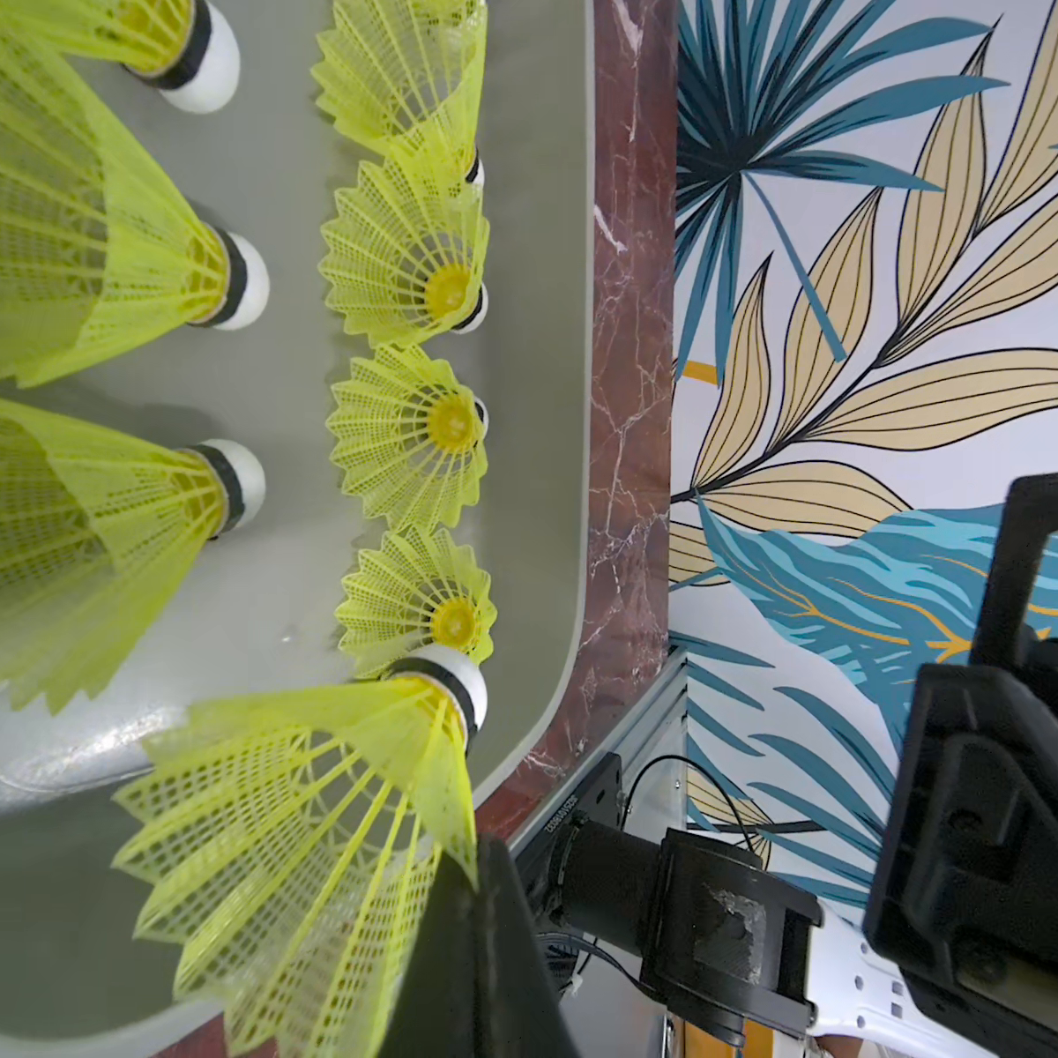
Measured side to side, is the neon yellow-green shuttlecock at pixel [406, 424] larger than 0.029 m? Yes
